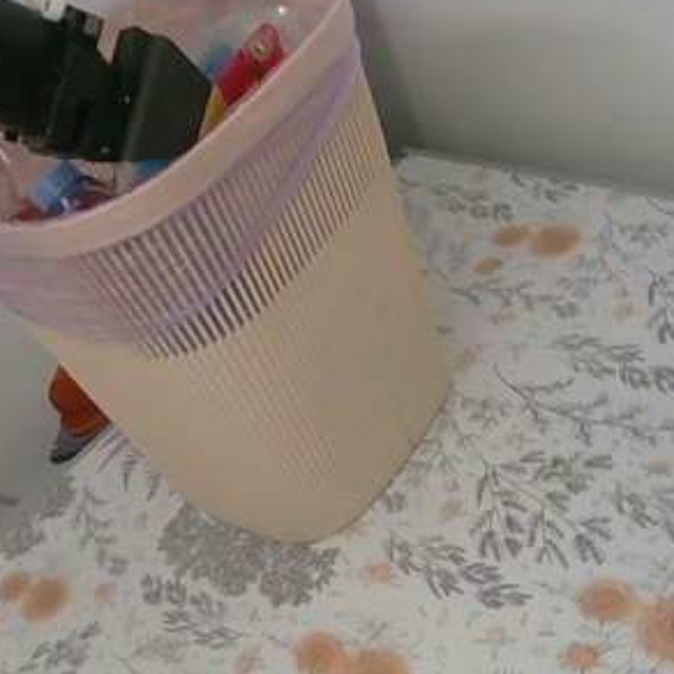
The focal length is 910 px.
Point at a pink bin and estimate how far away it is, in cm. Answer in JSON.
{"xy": [266, 326], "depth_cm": 49.5}
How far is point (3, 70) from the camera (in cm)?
39.7
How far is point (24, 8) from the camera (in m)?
0.40
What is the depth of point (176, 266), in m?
0.45
